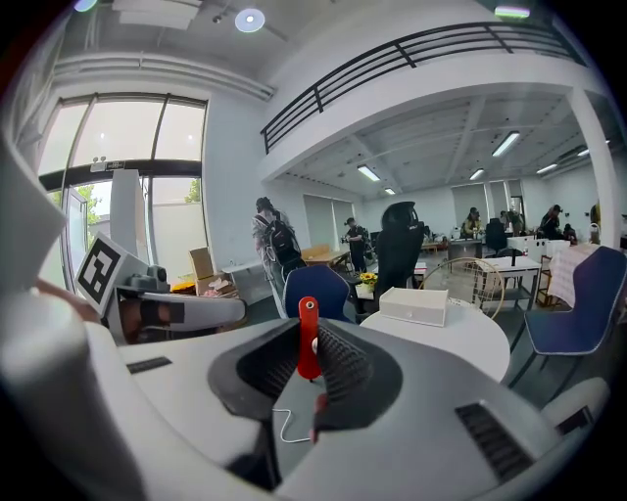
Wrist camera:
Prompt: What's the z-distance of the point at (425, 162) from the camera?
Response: 10.1 ft.

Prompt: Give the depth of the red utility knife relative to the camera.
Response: The red utility knife sits about 0.3 ft away.

